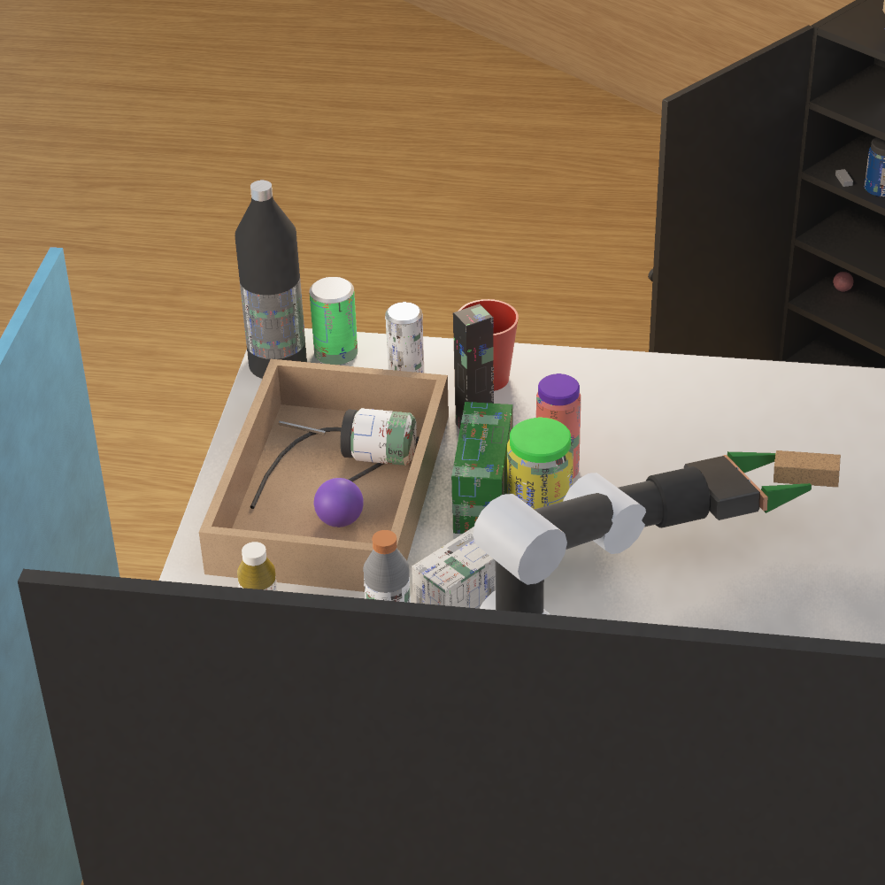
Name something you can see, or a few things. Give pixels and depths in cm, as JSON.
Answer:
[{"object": "can", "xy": [404, 338], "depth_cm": 281.6}, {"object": "jar", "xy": [379, 436], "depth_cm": 270.3}]

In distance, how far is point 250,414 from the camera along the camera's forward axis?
8.977ft

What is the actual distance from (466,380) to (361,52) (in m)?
3.10

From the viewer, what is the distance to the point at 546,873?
7.376 feet

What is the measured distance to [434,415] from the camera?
2.73 meters

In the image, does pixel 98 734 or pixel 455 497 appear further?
pixel 455 497

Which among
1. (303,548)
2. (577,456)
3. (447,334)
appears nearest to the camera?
(303,548)

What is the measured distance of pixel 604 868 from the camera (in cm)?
222.8

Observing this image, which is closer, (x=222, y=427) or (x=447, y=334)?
(x=222, y=427)

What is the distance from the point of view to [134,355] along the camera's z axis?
14.861 feet

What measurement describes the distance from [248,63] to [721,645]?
3941 millimetres

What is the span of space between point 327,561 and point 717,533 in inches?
20.75

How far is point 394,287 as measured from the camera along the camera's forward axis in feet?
15.48

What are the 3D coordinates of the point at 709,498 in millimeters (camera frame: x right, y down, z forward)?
(343, 72, 2524)

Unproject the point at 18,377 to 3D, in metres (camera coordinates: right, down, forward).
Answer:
(-0.618, -0.095, 2.856)

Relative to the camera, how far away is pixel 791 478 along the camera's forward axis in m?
2.58

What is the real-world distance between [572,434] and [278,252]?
497 millimetres

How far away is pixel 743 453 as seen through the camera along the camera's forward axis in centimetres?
261.4
